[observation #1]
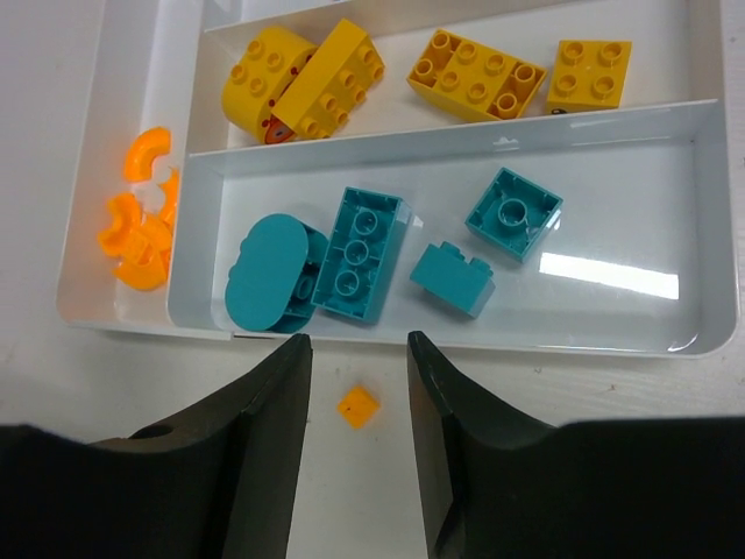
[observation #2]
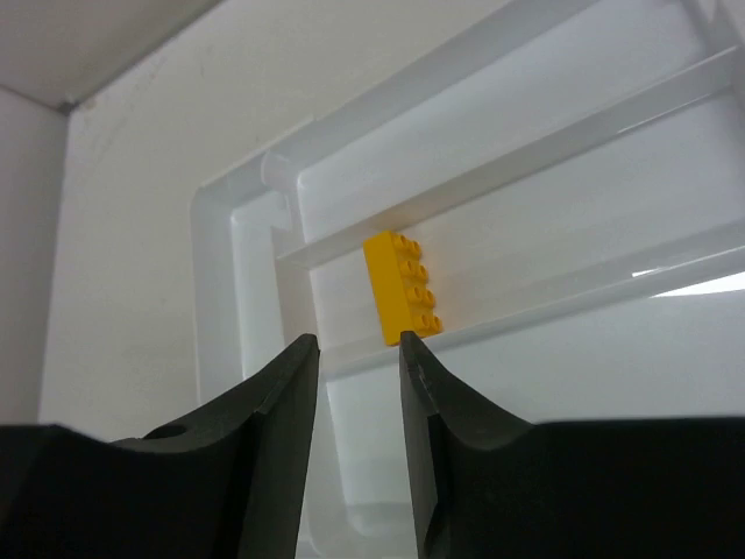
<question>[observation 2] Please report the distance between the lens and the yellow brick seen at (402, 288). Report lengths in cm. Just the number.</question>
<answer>25.1</answer>
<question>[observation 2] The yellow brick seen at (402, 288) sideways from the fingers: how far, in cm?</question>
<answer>2.1 to the right</answer>
